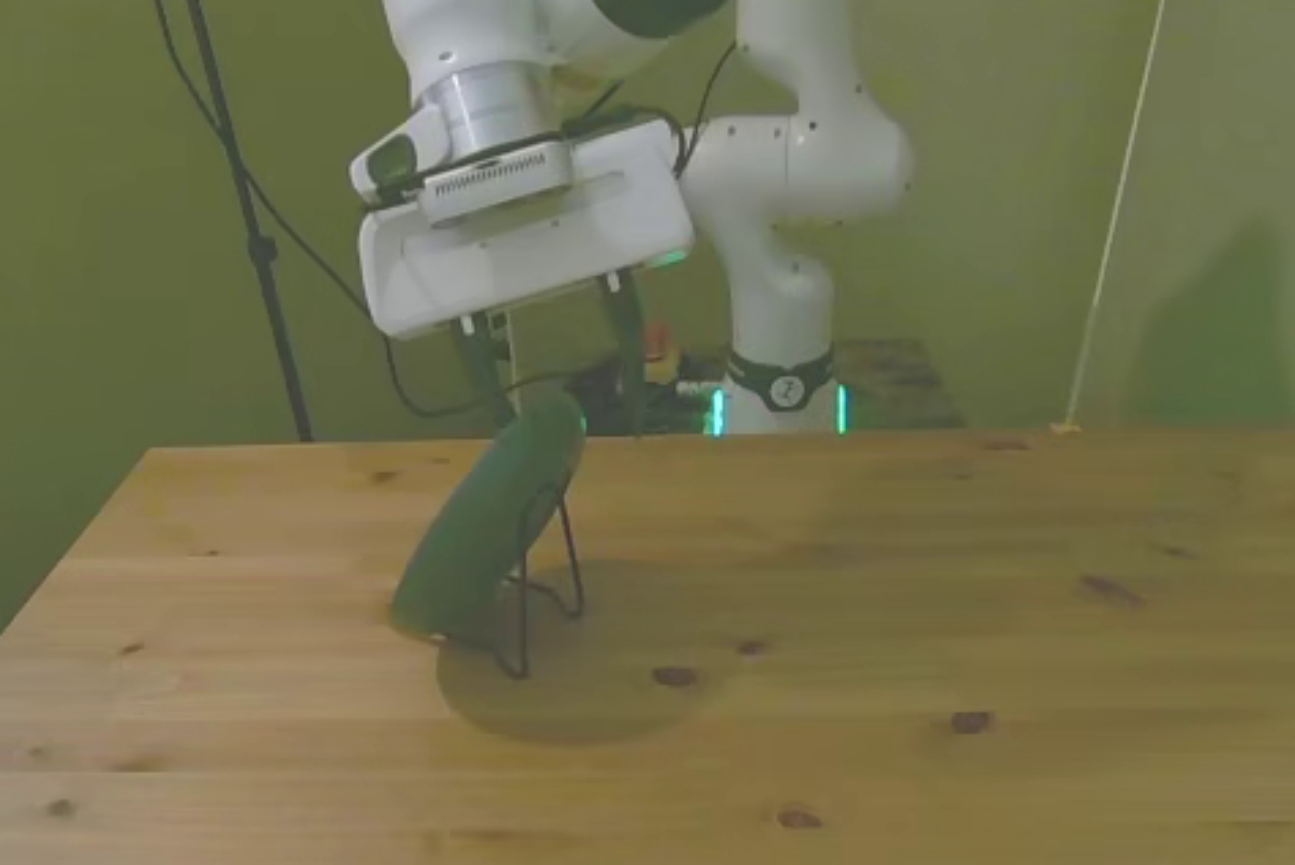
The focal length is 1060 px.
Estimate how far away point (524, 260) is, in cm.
62.3
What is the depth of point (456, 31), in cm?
59.5
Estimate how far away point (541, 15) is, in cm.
64.2
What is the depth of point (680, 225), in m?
0.615
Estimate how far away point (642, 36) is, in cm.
63.0
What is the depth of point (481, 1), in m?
0.596
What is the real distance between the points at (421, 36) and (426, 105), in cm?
3.8
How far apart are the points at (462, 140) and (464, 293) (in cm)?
8.5
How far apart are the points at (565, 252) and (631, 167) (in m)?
0.061
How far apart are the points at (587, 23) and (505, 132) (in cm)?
9.3
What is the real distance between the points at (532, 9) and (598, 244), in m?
0.148
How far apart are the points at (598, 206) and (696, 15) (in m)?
0.122
